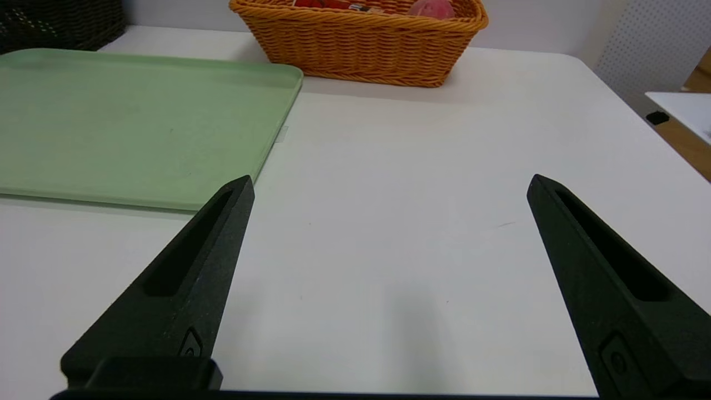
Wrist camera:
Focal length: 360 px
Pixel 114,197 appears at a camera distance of 26.6 cm.
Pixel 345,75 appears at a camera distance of 46.1 cm.
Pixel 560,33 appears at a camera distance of 55.8 cm.
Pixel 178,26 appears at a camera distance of 60.1 cm.
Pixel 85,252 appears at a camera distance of 23.4 cm.
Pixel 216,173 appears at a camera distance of 30.2 cm.
